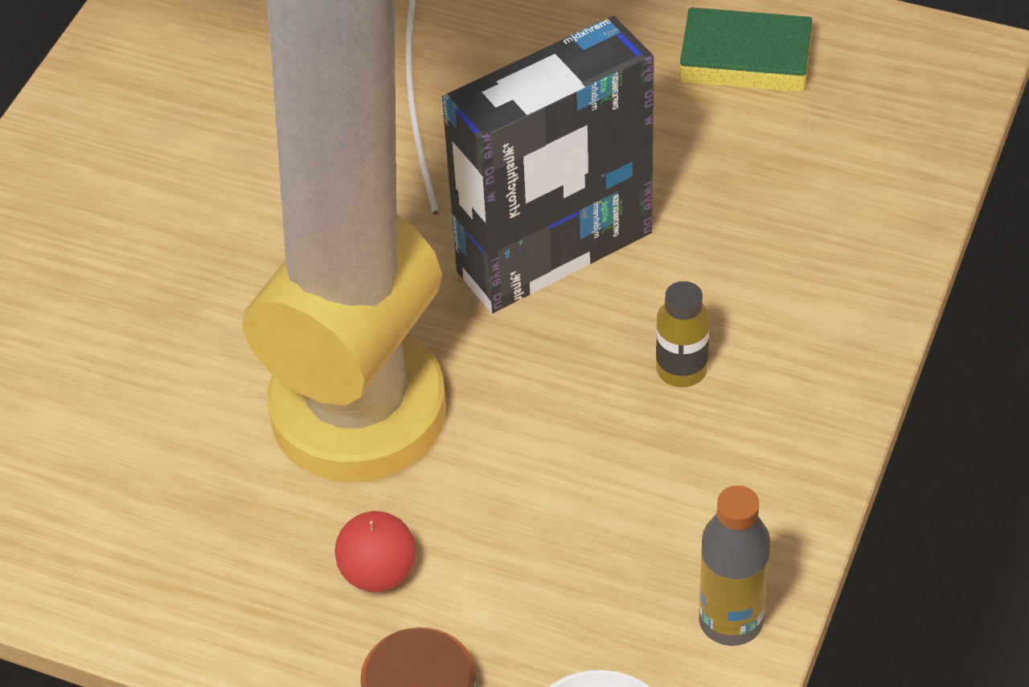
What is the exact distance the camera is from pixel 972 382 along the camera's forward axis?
109.63 inches

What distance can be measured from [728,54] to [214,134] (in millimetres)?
475

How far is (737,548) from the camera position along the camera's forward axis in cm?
171.4

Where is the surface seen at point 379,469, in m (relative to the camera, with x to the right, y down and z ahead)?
(-0.108, 0.100, 1.902)

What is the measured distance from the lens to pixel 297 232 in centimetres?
173.7

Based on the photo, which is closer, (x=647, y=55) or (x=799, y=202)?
(x=647, y=55)

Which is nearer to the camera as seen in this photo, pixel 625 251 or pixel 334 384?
pixel 334 384

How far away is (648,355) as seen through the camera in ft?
6.517

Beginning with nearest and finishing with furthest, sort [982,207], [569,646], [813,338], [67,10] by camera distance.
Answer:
1. [569,646]
2. [813,338]
3. [982,207]
4. [67,10]

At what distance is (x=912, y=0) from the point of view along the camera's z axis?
320.1cm

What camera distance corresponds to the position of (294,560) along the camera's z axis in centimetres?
186.9

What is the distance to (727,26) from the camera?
7.203ft

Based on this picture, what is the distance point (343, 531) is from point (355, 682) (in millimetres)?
116

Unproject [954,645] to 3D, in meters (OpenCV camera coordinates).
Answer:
(0.473, 0.324, 2.558)

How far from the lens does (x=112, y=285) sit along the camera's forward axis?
2.058 meters

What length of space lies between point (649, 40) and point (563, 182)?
324 mm

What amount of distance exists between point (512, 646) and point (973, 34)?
2.573ft
